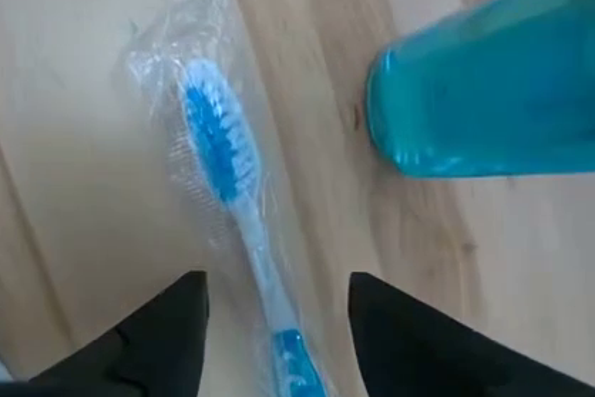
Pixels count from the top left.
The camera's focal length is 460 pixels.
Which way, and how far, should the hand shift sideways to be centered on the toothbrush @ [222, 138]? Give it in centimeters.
Around 1.3 centimeters left.
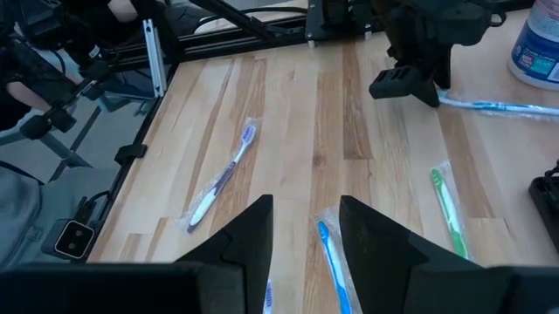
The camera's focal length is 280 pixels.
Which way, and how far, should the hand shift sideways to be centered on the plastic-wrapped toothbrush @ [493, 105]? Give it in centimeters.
Around 28.2 centimeters right.
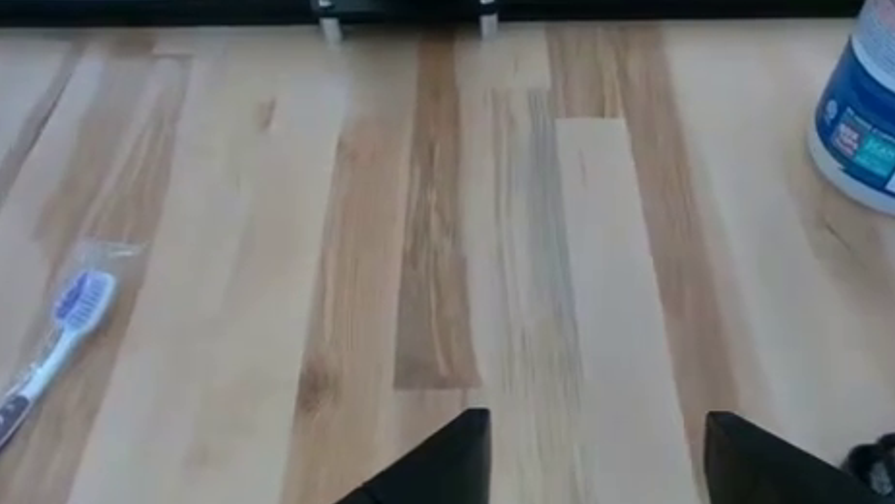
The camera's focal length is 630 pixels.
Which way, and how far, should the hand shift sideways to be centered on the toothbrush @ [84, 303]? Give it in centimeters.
Around 22.4 centimeters left.
